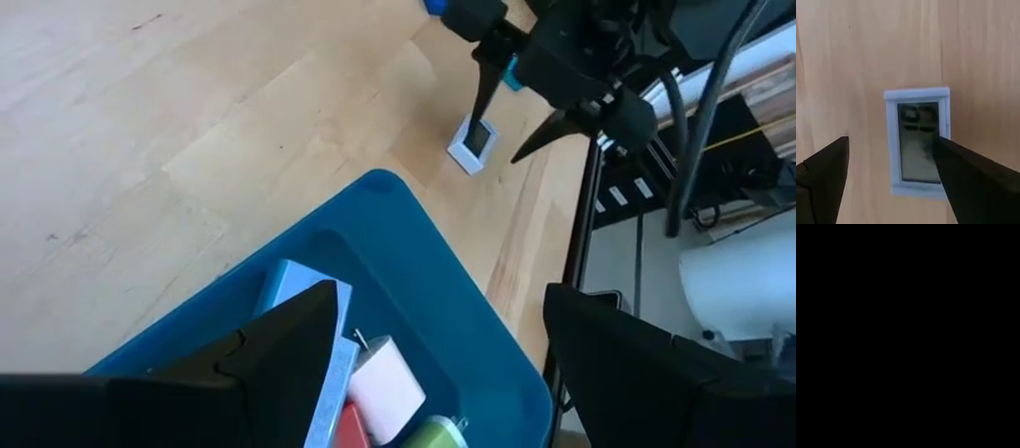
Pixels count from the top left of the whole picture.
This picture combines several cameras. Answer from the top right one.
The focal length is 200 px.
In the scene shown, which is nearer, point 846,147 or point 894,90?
point 846,147

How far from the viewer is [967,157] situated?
8.3cm

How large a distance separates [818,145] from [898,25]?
3.93 inches

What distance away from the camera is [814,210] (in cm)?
5.7

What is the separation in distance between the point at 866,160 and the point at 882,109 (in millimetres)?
38

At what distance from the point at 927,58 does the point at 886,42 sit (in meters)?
0.026

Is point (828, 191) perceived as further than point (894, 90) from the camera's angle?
No

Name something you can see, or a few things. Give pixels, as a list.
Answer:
- grey window (917, 142)

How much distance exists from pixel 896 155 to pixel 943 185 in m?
0.028

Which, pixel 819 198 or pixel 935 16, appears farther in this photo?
pixel 935 16

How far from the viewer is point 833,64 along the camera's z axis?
0.130m

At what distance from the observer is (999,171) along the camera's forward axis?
0.237 ft

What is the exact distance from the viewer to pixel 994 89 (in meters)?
0.116

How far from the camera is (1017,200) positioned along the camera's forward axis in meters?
0.058

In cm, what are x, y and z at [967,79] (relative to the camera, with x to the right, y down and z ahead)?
(3.2, -1.8, 11.7)

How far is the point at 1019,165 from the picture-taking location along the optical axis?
4.73 inches

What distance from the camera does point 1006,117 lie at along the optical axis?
0.117 m

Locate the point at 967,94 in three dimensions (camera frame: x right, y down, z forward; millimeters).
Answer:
(33, -10, 118)
